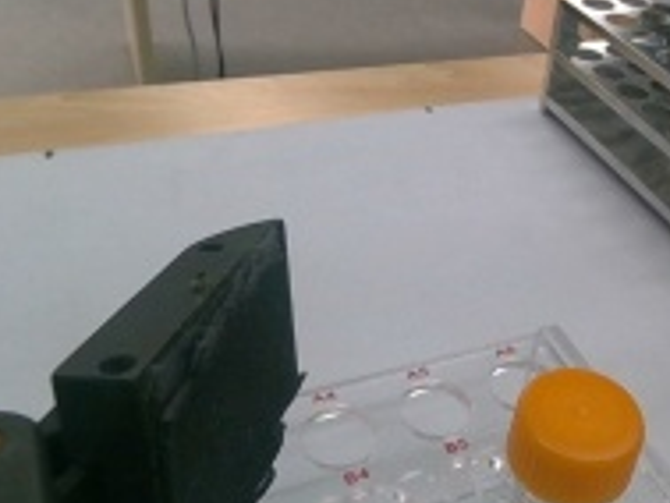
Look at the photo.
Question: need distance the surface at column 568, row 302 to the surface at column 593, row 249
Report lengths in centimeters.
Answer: Around 4.4 centimeters.

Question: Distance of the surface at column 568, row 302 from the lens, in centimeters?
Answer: Around 32.1 centimeters.

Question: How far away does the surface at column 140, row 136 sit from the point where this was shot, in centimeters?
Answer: Around 45.4 centimeters.

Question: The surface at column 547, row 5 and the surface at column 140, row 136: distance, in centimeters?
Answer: Around 198.7 centimeters.

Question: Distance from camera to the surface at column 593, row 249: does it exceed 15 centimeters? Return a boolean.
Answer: True

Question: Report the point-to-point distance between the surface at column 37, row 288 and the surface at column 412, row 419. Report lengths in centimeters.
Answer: Around 19.3 centimeters.

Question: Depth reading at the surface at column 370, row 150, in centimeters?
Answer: Around 41.5 centimeters.

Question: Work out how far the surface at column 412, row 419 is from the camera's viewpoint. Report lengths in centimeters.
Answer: Around 18.4 centimeters.

